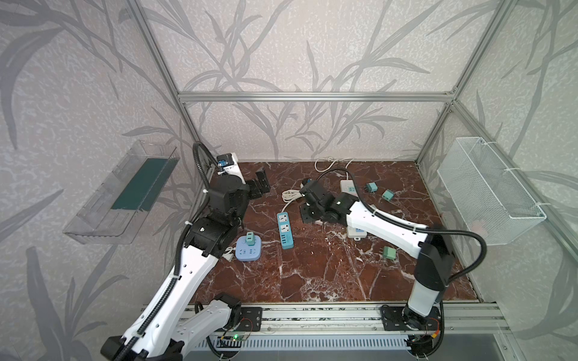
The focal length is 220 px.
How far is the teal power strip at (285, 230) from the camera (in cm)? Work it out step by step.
Edges: (282, 212), (288, 248)
Actual size: about 16.6 cm
Apparent size = sqrt((288 - 282)^2 + (248 - 212)^2) = 36 px
Distance = focal length * actual size / apparent size = 220 * 16.6 / 36 = 101.4 cm
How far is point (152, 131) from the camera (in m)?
0.852
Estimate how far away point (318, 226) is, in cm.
98.9
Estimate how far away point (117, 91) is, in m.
0.686
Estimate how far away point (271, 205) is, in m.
1.061
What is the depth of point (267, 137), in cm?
117.3
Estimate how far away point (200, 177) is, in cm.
45.4
